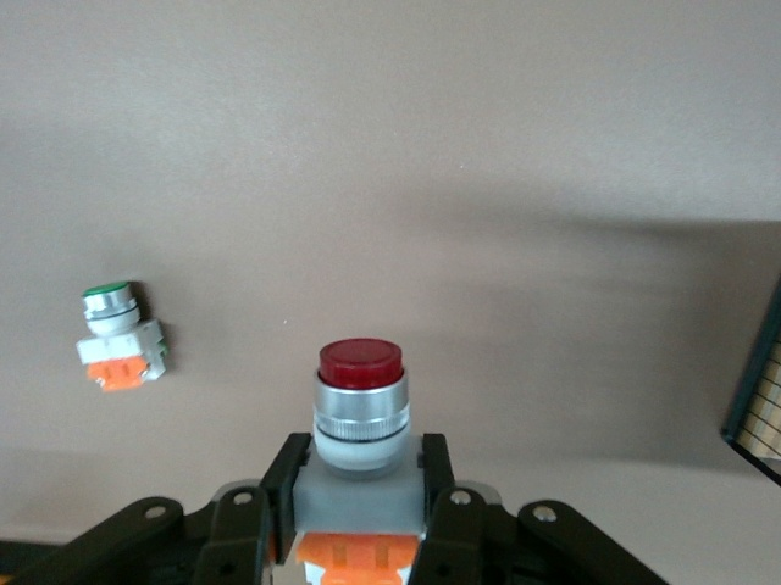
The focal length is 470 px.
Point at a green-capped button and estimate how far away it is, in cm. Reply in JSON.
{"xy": [118, 335], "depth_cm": 28.0}
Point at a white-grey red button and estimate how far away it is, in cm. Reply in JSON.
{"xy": [360, 421], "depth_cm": 12.7}
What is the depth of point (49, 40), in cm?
26.1
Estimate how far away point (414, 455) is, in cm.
14.5
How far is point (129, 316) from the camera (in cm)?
28.7
